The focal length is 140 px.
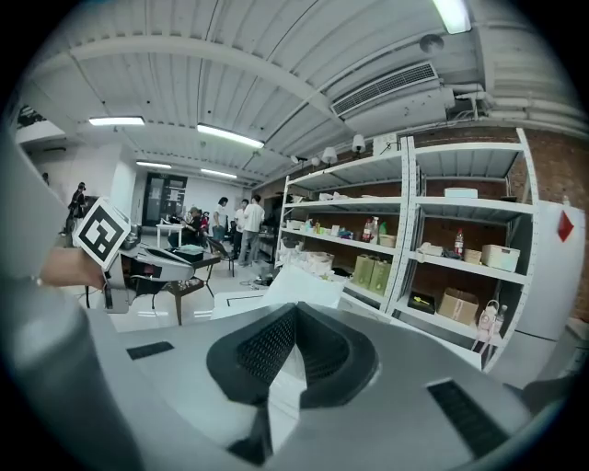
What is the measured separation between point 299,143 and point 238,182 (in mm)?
3880

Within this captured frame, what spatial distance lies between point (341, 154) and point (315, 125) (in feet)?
2.28

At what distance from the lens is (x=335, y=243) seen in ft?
7.36

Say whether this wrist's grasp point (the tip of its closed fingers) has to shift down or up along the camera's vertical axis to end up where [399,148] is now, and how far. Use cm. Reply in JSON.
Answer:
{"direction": "up", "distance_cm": 90.8}

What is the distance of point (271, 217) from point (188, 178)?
4636 mm

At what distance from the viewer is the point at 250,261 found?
326.2cm

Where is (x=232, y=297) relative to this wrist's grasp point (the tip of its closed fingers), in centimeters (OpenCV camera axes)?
(-23.8, 19.0, 38.8)

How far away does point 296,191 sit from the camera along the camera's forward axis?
3.07 meters

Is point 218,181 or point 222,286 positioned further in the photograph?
point 218,181

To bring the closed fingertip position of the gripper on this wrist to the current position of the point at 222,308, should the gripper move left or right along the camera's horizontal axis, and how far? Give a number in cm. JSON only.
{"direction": "left", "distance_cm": 24.1}

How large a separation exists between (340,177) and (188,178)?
20.219 ft

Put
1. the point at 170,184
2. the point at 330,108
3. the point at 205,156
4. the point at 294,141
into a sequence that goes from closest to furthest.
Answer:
the point at 330,108, the point at 294,141, the point at 205,156, the point at 170,184

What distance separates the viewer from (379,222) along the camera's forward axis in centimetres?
165.8

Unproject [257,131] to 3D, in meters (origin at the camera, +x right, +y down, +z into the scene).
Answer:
(-0.746, -2.080, 2.336)

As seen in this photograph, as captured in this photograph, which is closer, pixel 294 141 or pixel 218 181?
pixel 294 141

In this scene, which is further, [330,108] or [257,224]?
[257,224]

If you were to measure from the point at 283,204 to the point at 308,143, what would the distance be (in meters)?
1.52

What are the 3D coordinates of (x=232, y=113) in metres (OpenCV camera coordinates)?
(-1.073, -2.103, 1.818)

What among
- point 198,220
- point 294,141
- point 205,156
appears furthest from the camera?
point 205,156

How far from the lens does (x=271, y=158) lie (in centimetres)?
347.4

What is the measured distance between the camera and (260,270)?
2.59 meters

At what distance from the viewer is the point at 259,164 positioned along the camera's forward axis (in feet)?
13.19

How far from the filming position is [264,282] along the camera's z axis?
7.195ft

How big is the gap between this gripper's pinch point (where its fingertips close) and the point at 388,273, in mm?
1262

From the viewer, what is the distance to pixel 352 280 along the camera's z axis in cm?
134.1

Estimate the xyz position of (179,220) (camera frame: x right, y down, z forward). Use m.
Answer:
(-2.980, -0.402, 3.007)

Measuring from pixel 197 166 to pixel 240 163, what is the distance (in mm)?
1711
